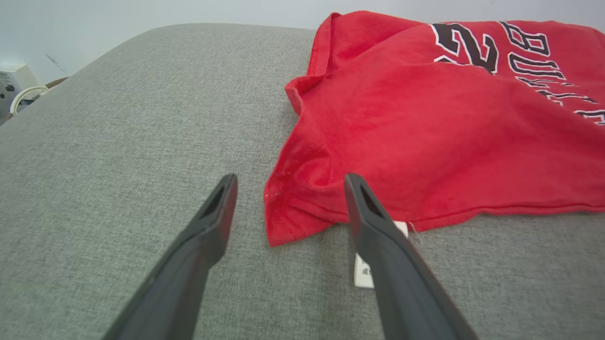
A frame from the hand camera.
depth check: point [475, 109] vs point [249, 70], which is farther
I think point [249, 70].

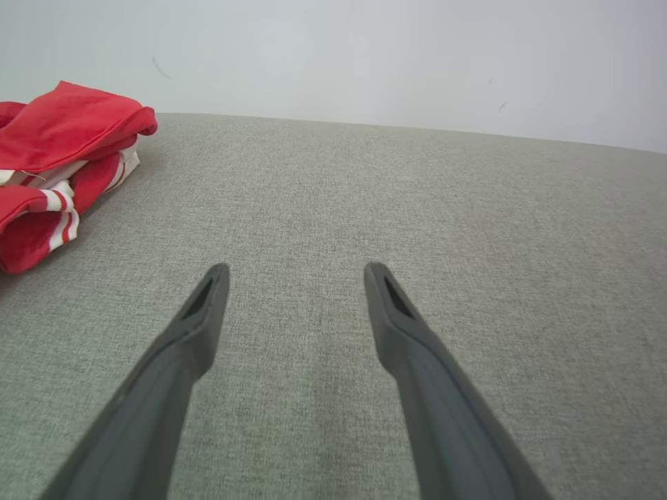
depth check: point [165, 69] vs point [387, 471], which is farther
I think point [165, 69].

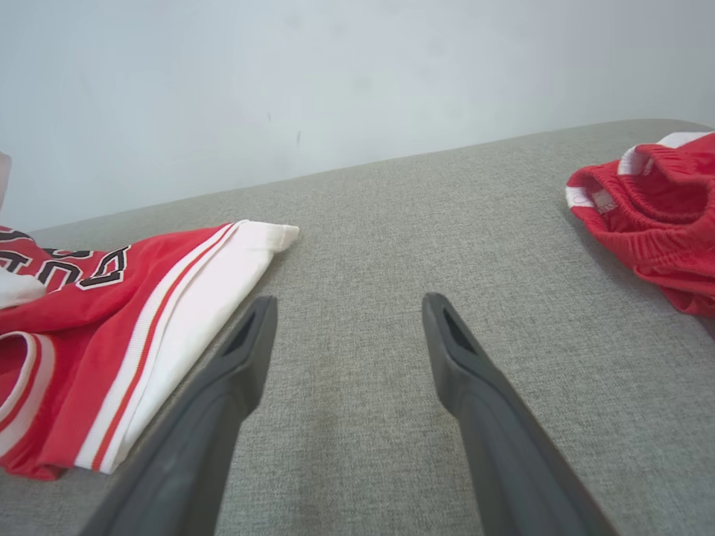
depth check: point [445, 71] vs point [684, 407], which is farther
I think point [445, 71].

